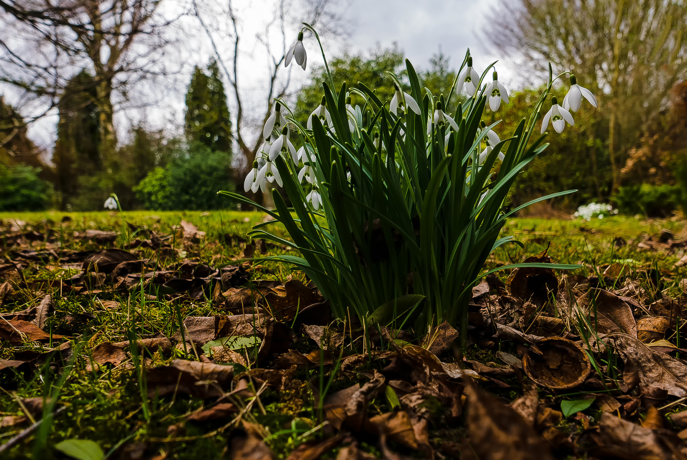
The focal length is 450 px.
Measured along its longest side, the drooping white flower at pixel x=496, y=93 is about 3.2 cm.
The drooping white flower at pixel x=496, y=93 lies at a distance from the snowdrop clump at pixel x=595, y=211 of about 188.7 cm.
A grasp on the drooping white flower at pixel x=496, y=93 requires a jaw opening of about 1.7 cm.
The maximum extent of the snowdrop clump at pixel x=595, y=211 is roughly 19.9 cm.
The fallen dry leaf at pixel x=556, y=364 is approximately 4.4 cm in width.
